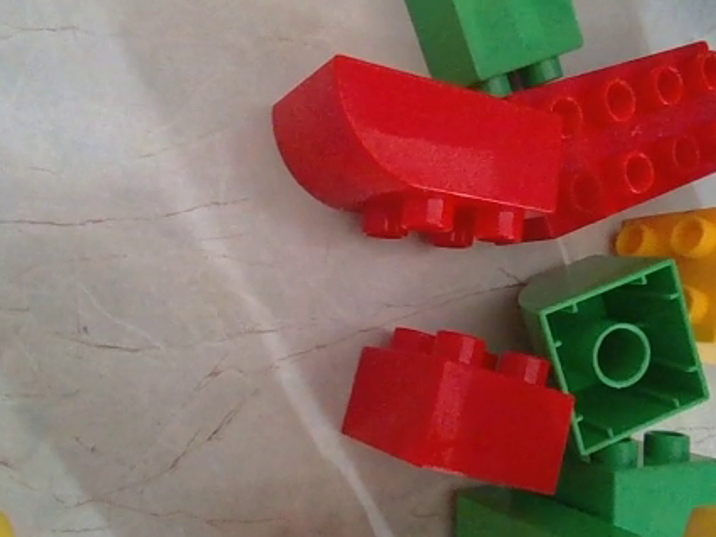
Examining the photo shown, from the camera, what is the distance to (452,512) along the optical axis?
149mm

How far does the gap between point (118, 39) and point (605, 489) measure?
0.418 feet

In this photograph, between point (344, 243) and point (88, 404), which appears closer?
point (88, 404)

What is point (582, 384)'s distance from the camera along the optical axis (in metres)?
0.138

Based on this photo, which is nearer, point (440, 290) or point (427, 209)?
point (427, 209)

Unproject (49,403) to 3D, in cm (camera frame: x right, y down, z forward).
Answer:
(-5.4, 2.4, 11.4)

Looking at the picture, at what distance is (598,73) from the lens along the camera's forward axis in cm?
14.7

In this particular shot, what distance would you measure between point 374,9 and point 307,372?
0.079 m

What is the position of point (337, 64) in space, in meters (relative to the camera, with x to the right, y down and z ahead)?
(-0.003, -0.033, 0.107)

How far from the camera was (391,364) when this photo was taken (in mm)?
128

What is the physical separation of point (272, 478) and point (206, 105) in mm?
75

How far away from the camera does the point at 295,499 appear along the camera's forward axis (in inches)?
5.23

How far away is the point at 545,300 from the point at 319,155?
5.4cm

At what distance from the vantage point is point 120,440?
0.389 feet

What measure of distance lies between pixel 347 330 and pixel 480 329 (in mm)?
34

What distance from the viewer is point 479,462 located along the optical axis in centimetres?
11.5

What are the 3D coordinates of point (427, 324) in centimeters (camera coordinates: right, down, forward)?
(1.5, 1.3, 14.8)

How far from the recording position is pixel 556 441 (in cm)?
12.3

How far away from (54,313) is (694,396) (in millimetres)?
127

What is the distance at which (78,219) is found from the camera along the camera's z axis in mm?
117
